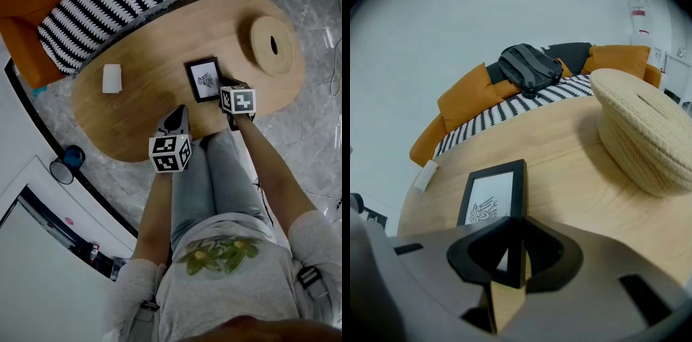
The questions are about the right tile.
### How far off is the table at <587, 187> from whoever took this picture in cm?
13.1 cm.

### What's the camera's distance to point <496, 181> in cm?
14.6 cm.

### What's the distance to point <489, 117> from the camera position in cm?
53.6 cm.

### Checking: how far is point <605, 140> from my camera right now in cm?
13.8 cm.

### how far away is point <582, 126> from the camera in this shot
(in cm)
18.8 cm.

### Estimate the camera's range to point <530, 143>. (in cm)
20.9 cm.

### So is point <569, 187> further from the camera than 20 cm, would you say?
No.

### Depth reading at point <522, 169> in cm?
13.8 cm.

